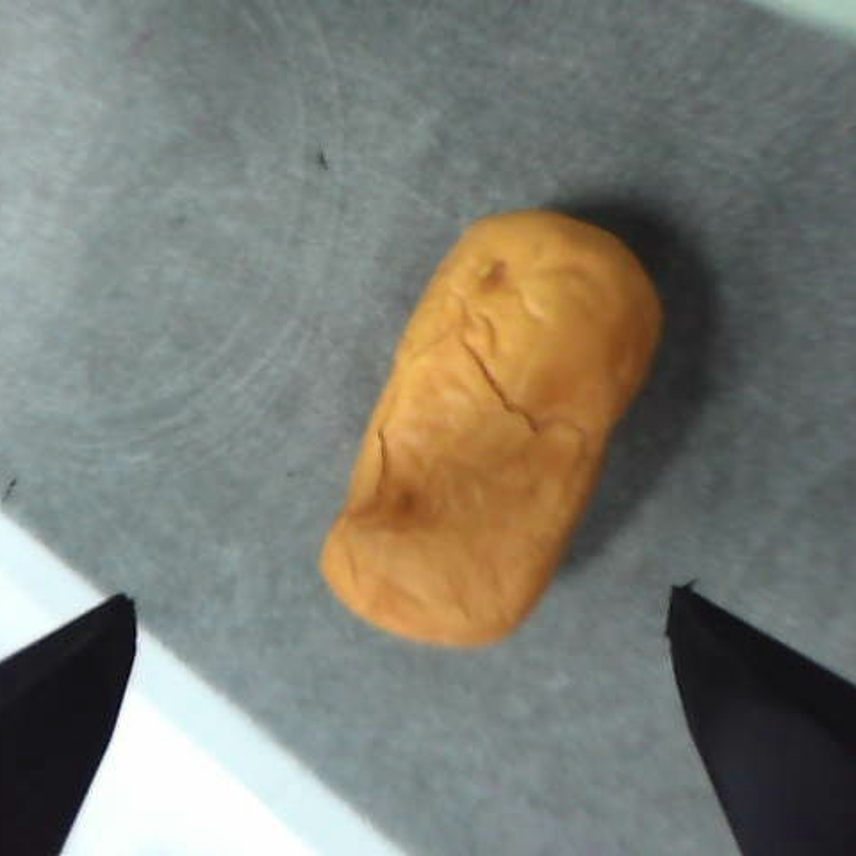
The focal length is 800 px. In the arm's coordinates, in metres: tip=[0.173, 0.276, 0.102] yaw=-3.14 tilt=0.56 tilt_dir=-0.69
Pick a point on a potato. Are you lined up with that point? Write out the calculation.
Potato: pixel (523, 355)
Going straight down, the gripper lands at: (475, 580)
Error right in the picture ≈ 0.008 m
Error up in the picture ≈ 0.042 m
Picture right, in the arm's axes = (cos(yaw), sin(yaw)) = (cos(-3.14), sin(-3.14)) = (-1.000, -0.002)
Picture up, in the arm's axes = (-sin(yaw), cos(yaw)) = (0.002, -1.000)
Move = error right × picture right + error up × picture up = 0.008 × (-1.000, -0.002) + 0.042 × (0.002, -1.000) = (-0.008, -0.042) m
New position = tip + move = (0.173, 0.276) + (-0.008, -0.042) = (0.165, 0.234) m
Length of the move = √((-0.008)² + (-0.042)²) = 0.043 m
Lined up (within 0.02 m)? 0.043 ≥ 0.02, so no
